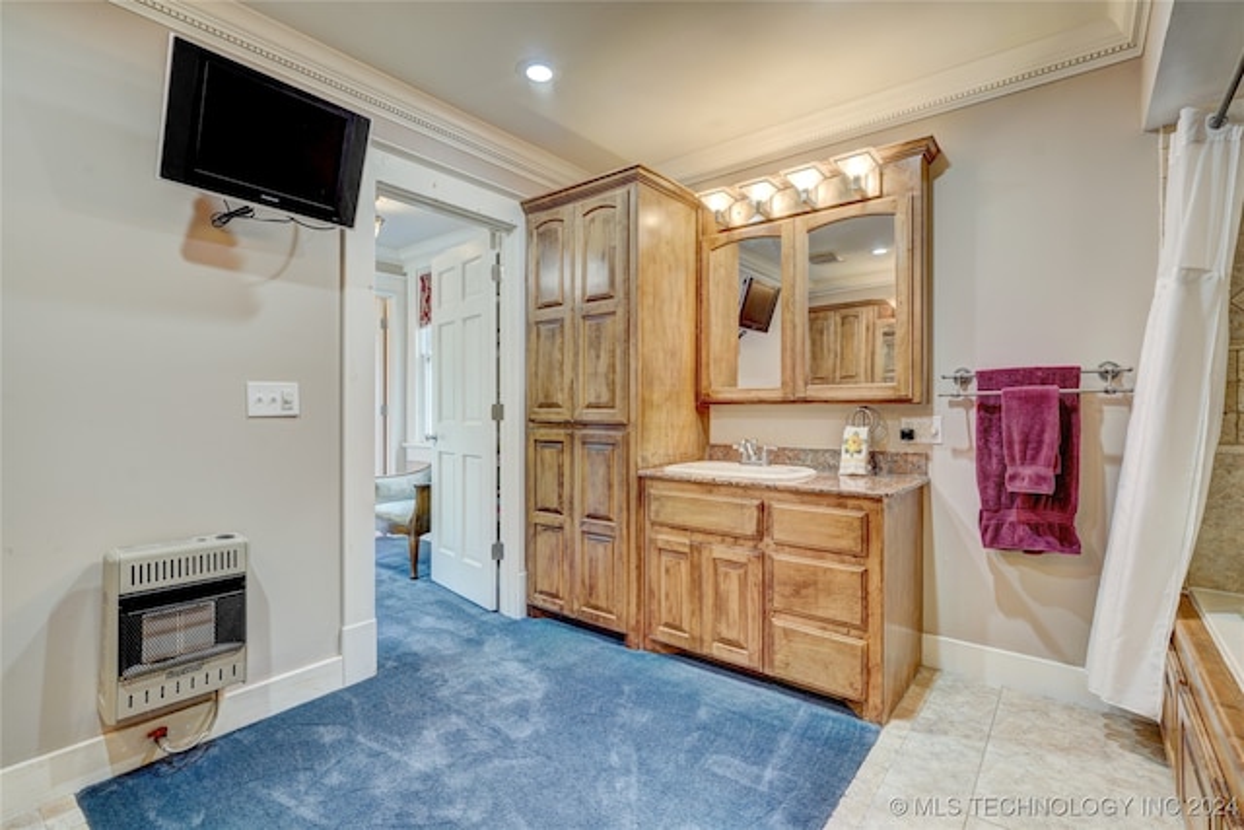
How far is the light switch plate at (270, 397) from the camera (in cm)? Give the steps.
Edges: (246, 399), (299, 399)
Real span ≈ 20.0 cm
Span in pixels = 299 − 246 = 53 px
Focal length ≈ 580 px
Distance = focal length × real span / span in pixels = 580 × 20.0 / 53 = 218.9 cm
